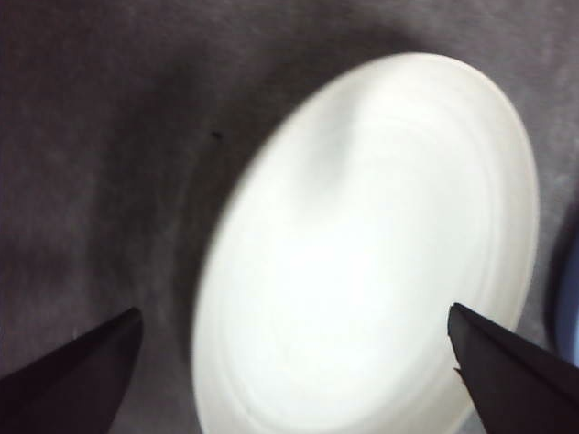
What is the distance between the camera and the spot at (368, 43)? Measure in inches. about 7.1 in
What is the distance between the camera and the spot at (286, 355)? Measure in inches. about 7.4 in
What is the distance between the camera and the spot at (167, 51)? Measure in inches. about 5.4 in
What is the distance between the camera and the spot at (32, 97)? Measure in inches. about 4.7 in
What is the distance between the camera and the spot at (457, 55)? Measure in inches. about 8.3 in
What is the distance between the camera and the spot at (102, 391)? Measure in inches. about 4.0 in
